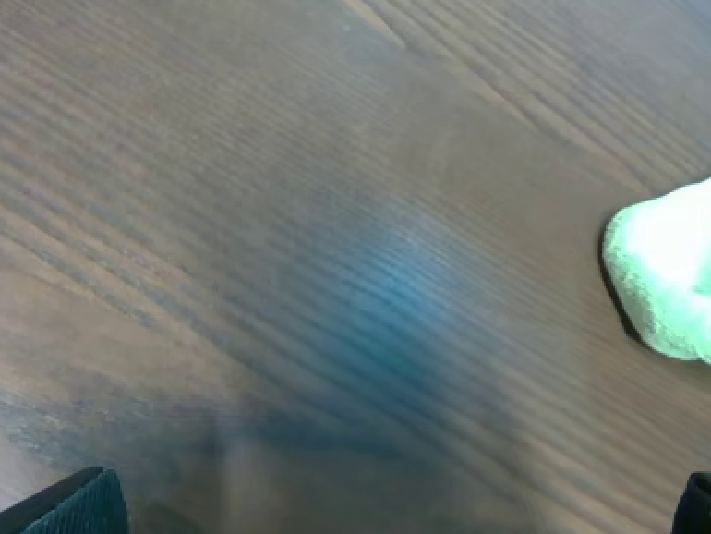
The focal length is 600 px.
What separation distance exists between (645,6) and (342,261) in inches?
12.68

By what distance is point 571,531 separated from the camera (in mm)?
206

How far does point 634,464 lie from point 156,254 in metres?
0.196

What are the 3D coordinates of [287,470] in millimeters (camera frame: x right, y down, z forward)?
(-21, 62, 184)

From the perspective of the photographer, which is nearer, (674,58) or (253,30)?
(253,30)

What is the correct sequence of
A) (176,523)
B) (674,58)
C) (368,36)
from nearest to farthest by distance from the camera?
(176,523), (368,36), (674,58)

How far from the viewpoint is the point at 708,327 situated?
232 millimetres

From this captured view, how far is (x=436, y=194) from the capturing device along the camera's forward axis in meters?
0.254

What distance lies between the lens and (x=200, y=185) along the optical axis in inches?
8.56

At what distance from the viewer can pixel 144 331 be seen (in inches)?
7.41

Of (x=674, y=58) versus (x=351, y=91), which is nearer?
(x=351, y=91)

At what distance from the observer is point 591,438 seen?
0.745ft

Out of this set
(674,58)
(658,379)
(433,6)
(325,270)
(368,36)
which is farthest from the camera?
(674,58)

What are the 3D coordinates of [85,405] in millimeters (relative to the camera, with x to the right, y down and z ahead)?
(-76, 39, 173)

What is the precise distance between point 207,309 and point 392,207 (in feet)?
0.283

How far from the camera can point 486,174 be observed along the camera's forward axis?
0.271m

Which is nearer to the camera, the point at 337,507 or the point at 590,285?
the point at 337,507

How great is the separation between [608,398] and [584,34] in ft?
0.749

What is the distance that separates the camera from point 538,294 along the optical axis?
0.250 m

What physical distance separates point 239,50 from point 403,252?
0.107 meters

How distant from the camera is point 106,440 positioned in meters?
0.171

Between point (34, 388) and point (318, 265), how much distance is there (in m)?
0.097

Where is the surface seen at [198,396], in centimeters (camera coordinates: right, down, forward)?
(-4.8, 4.0, 18.5)
